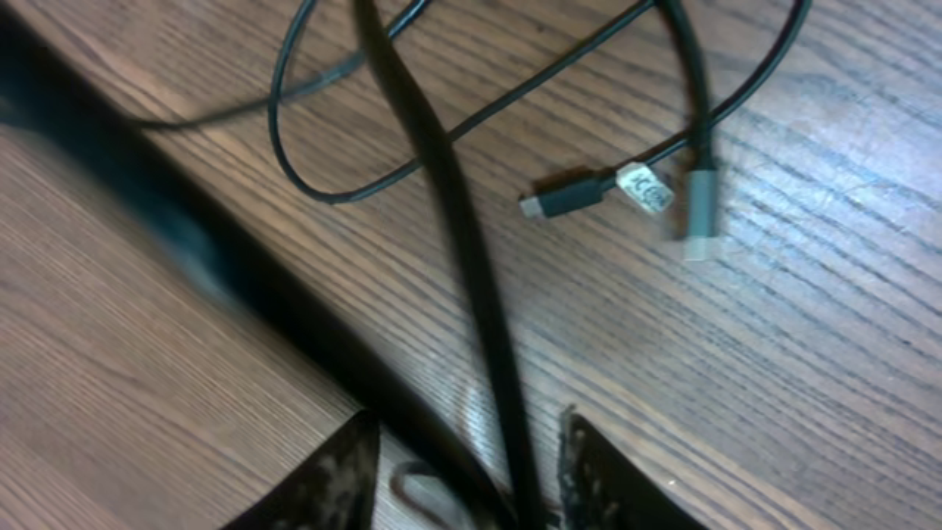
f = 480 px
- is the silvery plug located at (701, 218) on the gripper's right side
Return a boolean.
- True
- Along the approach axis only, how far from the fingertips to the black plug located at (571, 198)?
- 3.6 inches.
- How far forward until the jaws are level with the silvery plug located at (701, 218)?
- 3.2 inches.
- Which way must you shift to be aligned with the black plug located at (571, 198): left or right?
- Right.
